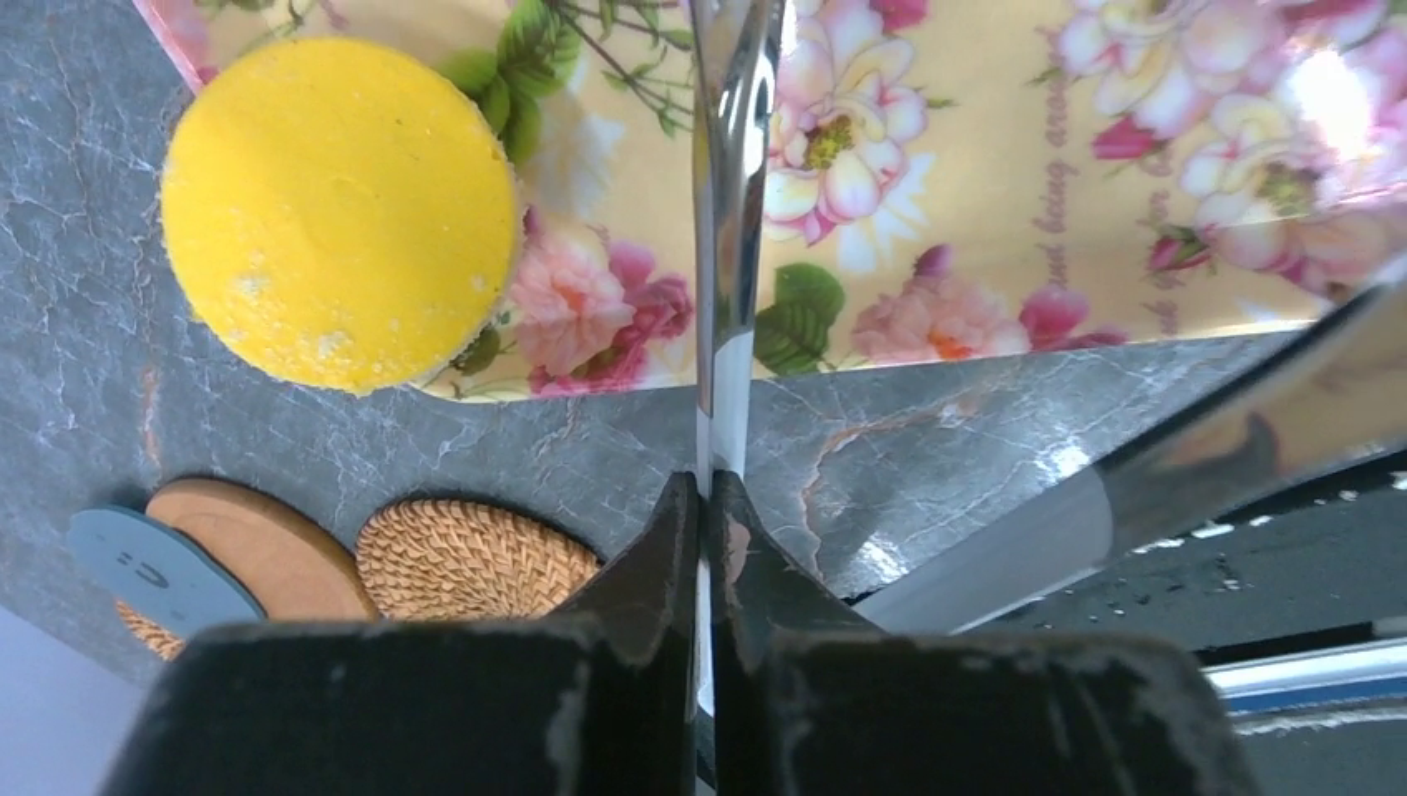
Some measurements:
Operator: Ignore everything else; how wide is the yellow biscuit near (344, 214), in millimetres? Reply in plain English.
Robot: Measured across, the yellow biscuit near (344, 214) comes to 54 mm.
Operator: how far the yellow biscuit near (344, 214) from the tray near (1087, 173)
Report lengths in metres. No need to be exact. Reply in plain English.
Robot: The yellow biscuit near (344, 214) and the tray near (1087, 173) sit about 0.12 m from each other.
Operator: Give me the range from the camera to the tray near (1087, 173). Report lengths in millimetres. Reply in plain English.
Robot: The tray near (1087, 173) is at a depth of 112 mm.
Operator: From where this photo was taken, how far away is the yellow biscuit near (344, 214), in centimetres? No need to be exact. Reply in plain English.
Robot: From where the picture was taken, the yellow biscuit near (344, 214) is about 11 cm away.
